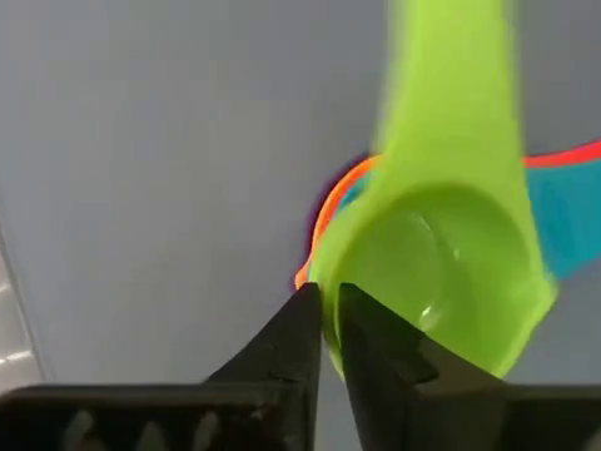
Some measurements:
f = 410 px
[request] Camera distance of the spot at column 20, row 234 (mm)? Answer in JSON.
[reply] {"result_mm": 183}
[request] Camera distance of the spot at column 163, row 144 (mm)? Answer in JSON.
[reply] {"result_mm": 185}
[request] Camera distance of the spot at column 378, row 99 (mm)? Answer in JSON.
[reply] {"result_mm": 187}
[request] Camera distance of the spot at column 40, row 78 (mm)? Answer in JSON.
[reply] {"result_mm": 185}
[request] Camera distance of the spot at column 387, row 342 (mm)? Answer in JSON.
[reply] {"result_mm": 71}
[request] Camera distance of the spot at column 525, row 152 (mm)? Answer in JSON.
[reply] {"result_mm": 187}
